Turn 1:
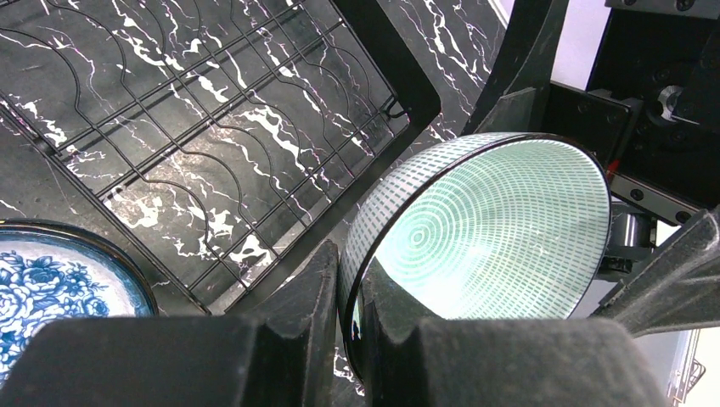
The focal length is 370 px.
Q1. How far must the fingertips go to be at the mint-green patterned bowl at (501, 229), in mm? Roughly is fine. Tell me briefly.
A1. That's about 63 millimeters.

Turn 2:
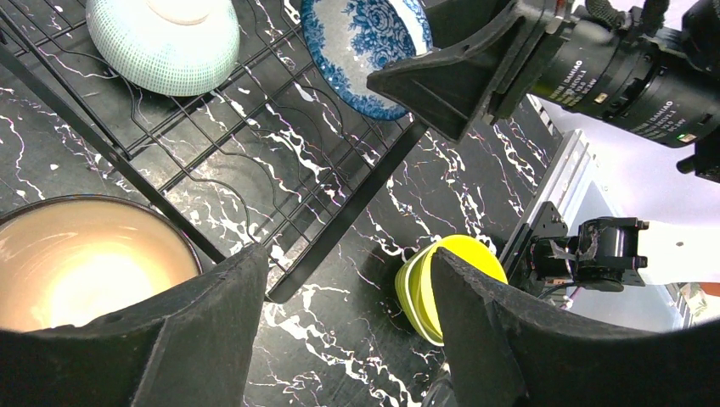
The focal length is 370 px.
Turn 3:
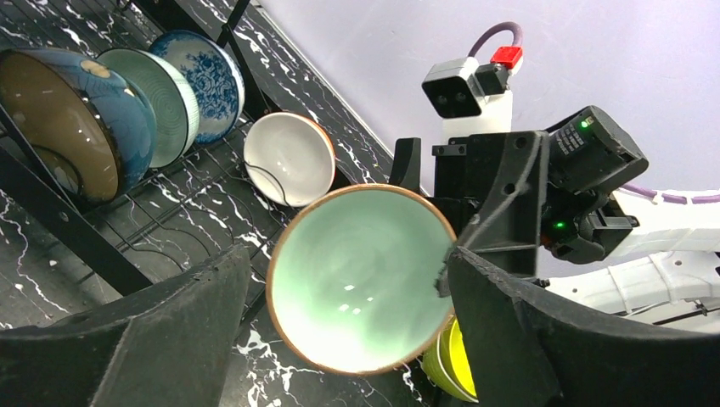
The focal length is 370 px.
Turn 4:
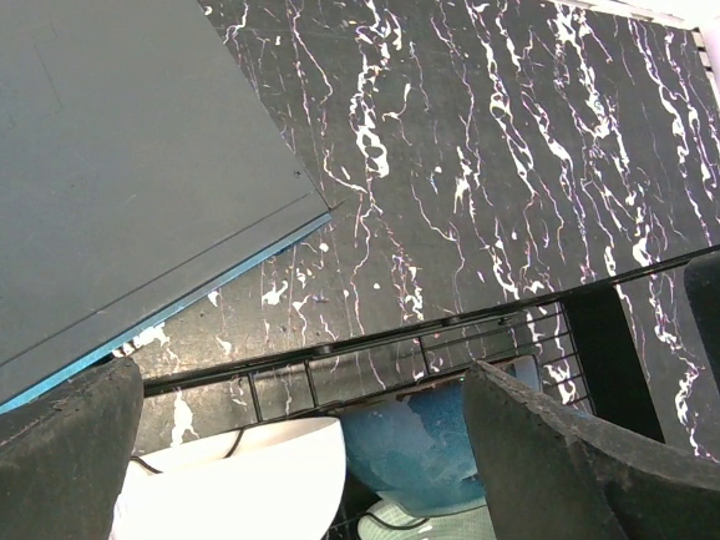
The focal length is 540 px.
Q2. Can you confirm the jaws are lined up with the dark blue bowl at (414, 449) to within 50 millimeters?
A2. no

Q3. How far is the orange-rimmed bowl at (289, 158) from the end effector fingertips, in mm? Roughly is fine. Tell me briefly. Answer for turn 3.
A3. roughly 338 millimeters

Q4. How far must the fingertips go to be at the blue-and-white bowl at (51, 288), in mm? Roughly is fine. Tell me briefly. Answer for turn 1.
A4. I'd put it at 179 millimeters.

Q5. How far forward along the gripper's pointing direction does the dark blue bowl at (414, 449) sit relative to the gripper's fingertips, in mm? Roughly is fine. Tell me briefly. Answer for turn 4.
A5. The dark blue bowl at (414, 449): 28 millimeters.

